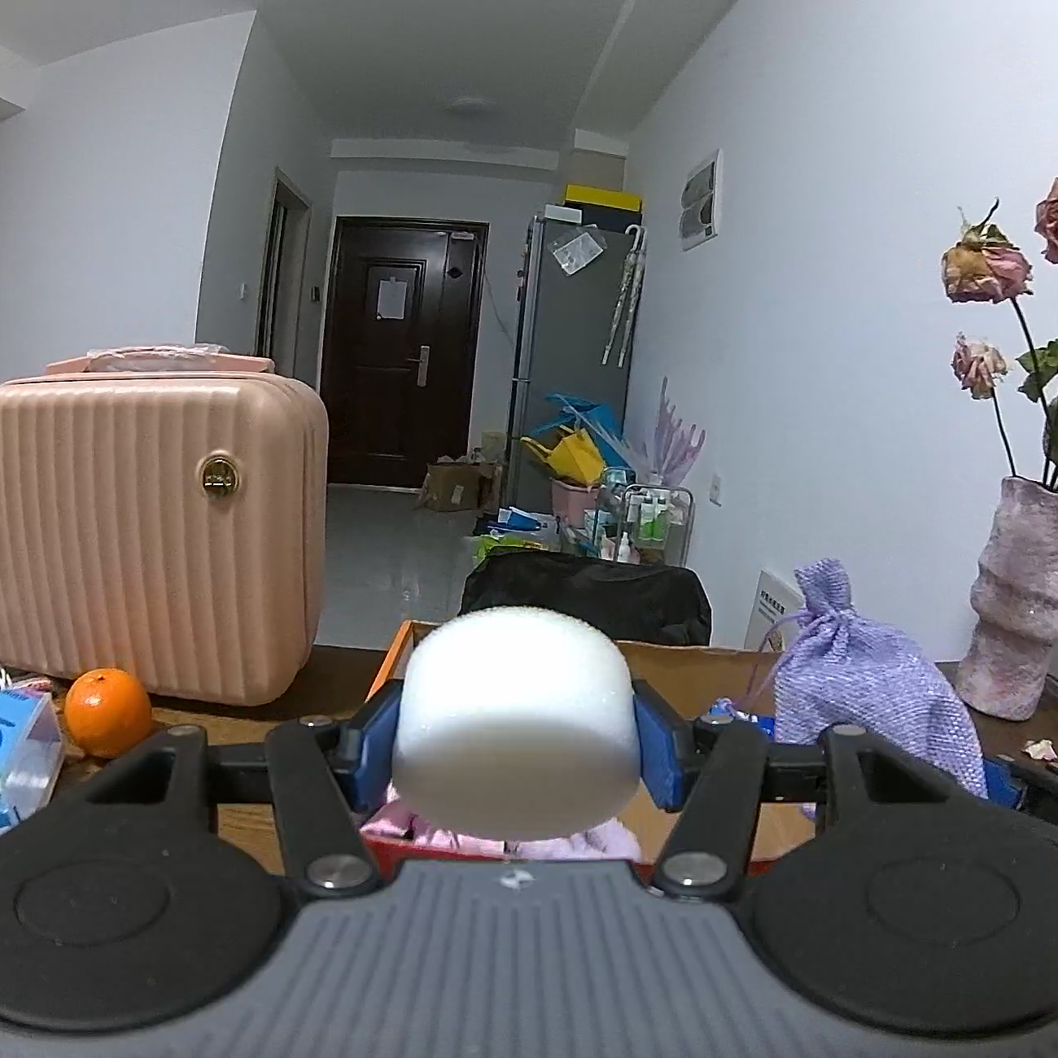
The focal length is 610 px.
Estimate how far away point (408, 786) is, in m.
0.12
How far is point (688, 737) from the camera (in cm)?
10.6
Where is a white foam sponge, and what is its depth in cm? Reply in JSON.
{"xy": [515, 721], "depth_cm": 11.7}
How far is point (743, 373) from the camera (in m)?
1.67
